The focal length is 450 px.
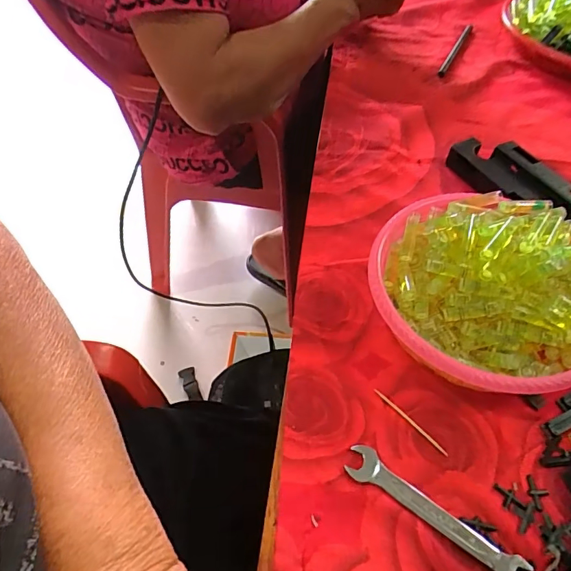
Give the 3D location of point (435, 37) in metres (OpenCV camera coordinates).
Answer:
(0.211, -0.349, 0.637)

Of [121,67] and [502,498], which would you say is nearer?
[502,498]

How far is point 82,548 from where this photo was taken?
190 millimetres

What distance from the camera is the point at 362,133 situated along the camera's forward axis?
1.619 ft

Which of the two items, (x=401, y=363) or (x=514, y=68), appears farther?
(x=514, y=68)

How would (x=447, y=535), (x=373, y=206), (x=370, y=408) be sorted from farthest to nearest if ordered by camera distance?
(x=373, y=206) > (x=370, y=408) > (x=447, y=535)

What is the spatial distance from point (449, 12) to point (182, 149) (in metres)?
0.447

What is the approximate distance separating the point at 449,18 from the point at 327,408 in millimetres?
625

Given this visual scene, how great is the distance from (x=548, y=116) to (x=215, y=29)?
38.9 cm

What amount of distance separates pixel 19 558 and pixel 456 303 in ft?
0.948

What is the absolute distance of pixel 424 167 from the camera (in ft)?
1.552

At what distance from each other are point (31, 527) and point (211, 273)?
85.9 cm

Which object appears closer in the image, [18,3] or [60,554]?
[60,554]

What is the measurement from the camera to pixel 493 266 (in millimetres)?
326

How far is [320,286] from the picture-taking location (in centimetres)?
37.5

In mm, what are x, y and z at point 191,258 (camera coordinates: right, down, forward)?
(-216, -62, 1036)

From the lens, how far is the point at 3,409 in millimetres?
210

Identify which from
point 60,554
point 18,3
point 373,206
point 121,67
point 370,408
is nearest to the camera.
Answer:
point 60,554

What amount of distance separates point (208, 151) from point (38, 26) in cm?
225.3

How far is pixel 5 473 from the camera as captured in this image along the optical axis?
0.614 ft

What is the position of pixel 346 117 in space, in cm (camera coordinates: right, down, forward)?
(6.9, -19.0, 51.1)

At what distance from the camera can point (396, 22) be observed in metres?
0.647

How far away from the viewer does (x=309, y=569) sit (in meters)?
0.261
